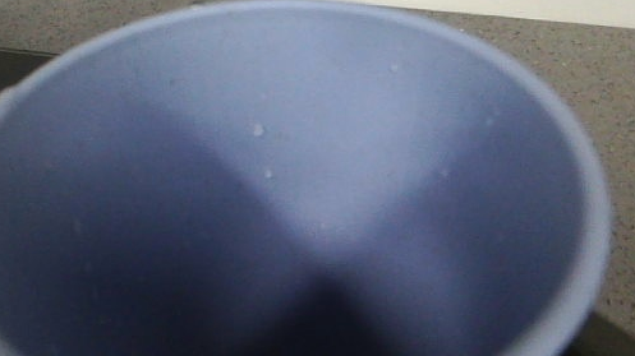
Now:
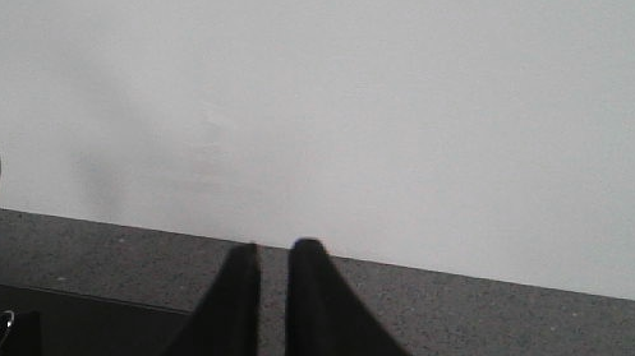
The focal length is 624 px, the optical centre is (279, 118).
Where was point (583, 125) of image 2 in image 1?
out of view
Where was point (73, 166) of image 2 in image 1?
out of view
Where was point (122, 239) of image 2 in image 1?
out of view
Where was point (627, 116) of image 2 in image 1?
out of view
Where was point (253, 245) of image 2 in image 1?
out of view
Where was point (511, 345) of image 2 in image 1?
hidden
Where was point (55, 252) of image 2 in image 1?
out of view
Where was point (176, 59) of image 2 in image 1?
out of view
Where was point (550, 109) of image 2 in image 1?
out of view
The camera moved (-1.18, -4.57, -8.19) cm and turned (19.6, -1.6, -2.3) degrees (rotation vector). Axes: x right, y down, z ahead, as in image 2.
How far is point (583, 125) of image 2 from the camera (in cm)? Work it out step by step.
Match in image 1: out of view, so can't triangulate
Estimated depth: about 45.8 cm
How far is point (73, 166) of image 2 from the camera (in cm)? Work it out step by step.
Match in image 1: out of view, so can't triangulate
Estimated depth: about 52.9 cm
